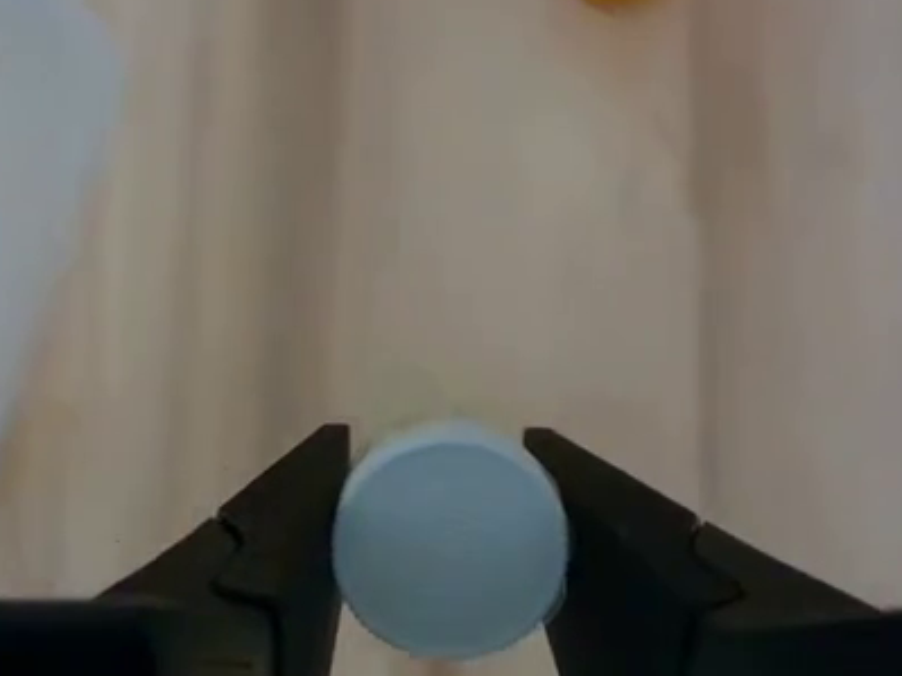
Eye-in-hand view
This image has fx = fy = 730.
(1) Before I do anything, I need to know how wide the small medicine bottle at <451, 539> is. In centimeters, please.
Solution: 2.6cm.
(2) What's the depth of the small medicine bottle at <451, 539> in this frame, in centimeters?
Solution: 8.0cm.
